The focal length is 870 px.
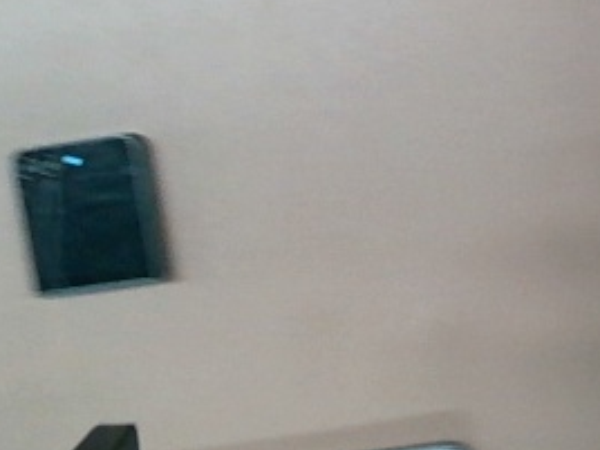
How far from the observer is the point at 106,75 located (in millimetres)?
502

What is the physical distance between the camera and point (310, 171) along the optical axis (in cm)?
48.4

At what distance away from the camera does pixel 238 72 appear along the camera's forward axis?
19.04 inches

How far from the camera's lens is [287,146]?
0.485 m

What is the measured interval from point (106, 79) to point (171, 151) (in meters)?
0.054

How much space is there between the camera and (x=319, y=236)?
0.490 meters

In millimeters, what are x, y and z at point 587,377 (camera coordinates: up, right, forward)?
(-85, 159, 469)

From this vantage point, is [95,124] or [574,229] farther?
[95,124]

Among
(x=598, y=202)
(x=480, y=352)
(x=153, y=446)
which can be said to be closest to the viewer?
(x=598, y=202)

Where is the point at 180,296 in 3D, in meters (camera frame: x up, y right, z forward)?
(-0.039, -0.065, 0.515)

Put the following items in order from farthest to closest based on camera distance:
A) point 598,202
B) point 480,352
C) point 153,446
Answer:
point 153,446, point 480,352, point 598,202

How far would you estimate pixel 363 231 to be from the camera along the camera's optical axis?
19.04 inches

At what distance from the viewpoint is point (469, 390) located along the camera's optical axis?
1.596 feet

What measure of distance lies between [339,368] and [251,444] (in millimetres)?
69

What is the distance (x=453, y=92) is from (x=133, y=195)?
7.34 inches

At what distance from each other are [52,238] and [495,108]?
0.260 metres

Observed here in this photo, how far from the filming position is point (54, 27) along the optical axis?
50.4 centimetres

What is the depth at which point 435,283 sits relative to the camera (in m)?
0.480

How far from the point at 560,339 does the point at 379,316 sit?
10.1cm

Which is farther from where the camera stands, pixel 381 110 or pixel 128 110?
pixel 128 110

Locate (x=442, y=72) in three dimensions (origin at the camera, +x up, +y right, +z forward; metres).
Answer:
(0.082, 0.076, 0.458)

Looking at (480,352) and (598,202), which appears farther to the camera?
(480,352)

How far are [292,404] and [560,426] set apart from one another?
15.2 centimetres
